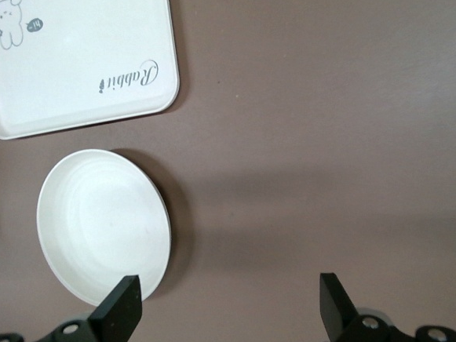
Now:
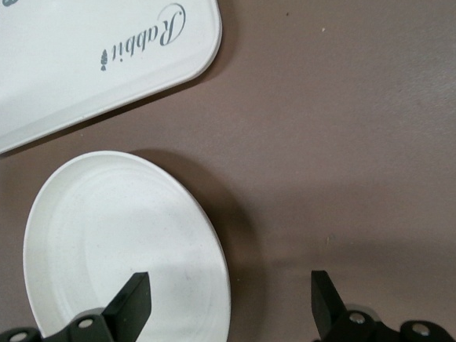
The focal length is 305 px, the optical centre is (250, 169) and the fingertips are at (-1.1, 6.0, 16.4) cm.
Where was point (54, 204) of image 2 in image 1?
[60, 178]
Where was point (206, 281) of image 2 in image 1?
[158, 235]
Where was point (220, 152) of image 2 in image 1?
[173, 157]
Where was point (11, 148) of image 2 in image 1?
[27, 136]
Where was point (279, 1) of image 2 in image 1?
[214, 74]
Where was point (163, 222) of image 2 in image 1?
[134, 196]
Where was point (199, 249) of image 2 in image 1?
[155, 216]
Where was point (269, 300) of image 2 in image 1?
[195, 248]
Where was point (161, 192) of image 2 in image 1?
[134, 178]
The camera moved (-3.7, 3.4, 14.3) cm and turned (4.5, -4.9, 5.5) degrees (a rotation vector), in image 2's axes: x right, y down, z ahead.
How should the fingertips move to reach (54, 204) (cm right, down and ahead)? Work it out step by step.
Same point in image 1: (60, 178)
Lens distortion: small
Corrected for the turn = (60, 178) rotated by (-4.5, 4.9, -5.5) degrees = (96, 217)
Parallax in x = 96 − 54 = 42 px
Pixels from centre = 96 − 250 = -154 px
Depth = (focal length × move right − pixels from centre × move ahead) ÷ parallax = (305 × (-3.7) − (-154) × 14.3) ÷ 42 = (-1128.5 − (-2202.2)) ÷ 42 = 1073.7 ÷ 42 = 25.6 cm
Right of the camera ≈ -16.7 cm
Down from the camera ≈ 3.0 cm
From the fingertips = (right, down, depth) − fingertips = (-16.7, 3.0, 25.6) − (-1.1, 6.0, 16.4) = (-15.6, -3.0, 9.2) cm
If I closed now, would that point be between the fingertips? no
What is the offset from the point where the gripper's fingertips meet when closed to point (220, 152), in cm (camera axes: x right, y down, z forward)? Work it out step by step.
Same point in image 1: (173, 157)
Lens distortion: small
Corrected for the turn = (173, 157) rotated by (-4.5, 4.9, -5.5) degrees = (201, 187)
Parallax in y = 187 − 152 = 35 px
Pixels from centre = 187 − 169 = 18 px
Depth = (focal length × move down − pixels from centre × move ahead) ÷ parallax = (305 × 3.4 − 18 × 14.3) ÷ 35 = (1037 − 257.4) ÷ 35 = 779.6 ÷ 35 = 22.3 cm
Right of the camera = (x − centre x) × depth ÷ focal length = (220 − 250) × 22.3 ÷ 305 = -2.2 cm
Down from the camera = (y − centre y) × depth ÷ focal length = (152 − 169) × 22.3 ÷ 305 = -1.2 cm
From the fingertips = (right, down, depth) − fingertips = (-2.2, -1.2, 22.3) − (-1.1, 6.0, 16.4) = (-1.1, -7.2, 5.9) cm
If I closed now, would that point be between the fingertips? no
